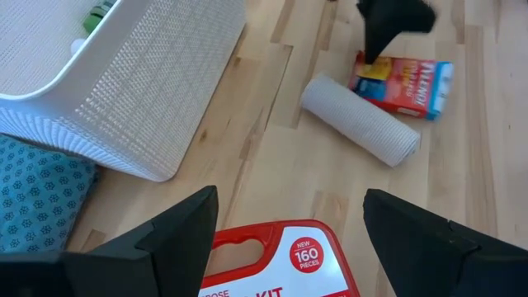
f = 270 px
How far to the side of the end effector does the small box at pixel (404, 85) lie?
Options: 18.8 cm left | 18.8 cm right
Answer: 18.8 cm right
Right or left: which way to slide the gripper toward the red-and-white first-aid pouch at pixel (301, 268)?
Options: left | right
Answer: right
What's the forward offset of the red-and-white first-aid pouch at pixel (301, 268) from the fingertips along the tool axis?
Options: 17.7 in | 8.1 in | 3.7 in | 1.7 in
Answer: 3.7 in
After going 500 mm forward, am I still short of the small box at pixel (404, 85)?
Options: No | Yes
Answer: No
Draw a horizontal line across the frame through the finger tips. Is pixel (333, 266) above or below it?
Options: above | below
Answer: below
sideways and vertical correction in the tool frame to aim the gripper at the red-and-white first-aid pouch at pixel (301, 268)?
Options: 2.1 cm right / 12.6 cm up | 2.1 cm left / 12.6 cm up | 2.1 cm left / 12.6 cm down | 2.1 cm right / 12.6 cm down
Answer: 2.1 cm right / 12.6 cm down
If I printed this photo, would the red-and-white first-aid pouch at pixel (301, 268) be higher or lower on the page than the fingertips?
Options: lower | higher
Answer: lower
